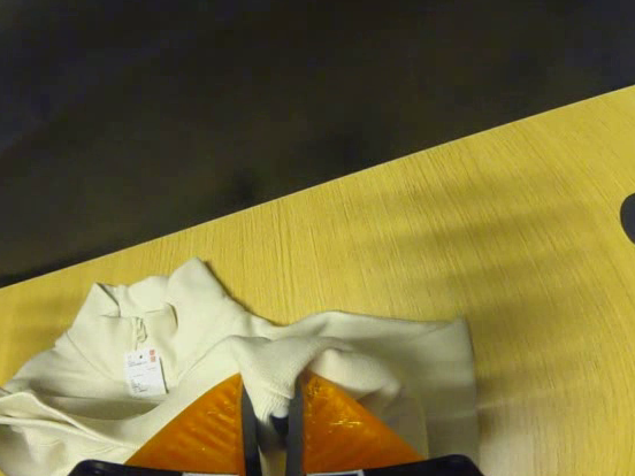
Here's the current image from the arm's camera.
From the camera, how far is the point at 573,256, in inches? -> 8.9 inches
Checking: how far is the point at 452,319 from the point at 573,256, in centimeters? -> 10.8 centimeters
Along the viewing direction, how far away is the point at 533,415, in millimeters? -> 180 millimeters
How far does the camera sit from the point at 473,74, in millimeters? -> 260 millimeters
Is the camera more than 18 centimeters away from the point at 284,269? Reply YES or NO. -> YES
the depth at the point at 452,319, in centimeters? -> 23.6 centimeters
